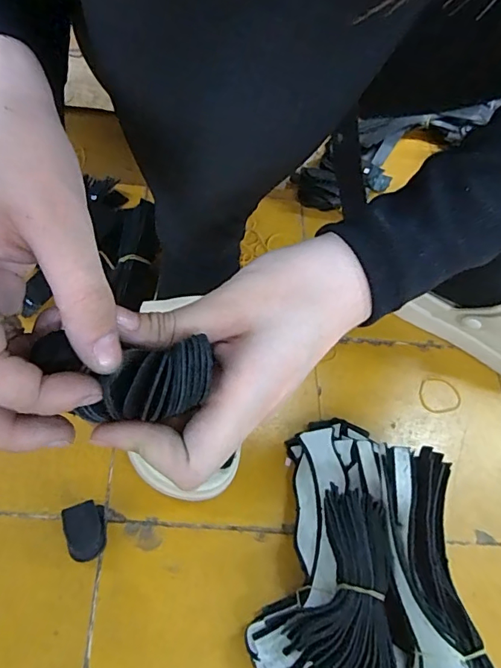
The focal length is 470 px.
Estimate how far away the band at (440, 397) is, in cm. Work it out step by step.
Endpoints: (418, 395), (460, 395)
True size ~ 4.5 cm
Apparent size = 460 - 418 = 42 px
Distance from the camera = focal length * true size / apparent size = 470 * 4.5 / 42 = 50.4 cm
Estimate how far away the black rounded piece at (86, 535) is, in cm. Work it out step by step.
Endpoints: (84, 501), (84, 562)
True size ~ 5.1 cm
Apparent size = 562 - 501 = 61 px
Distance from the camera = focal length * true size / apparent size = 470 * 5.1 / 61 = 39.3 cm
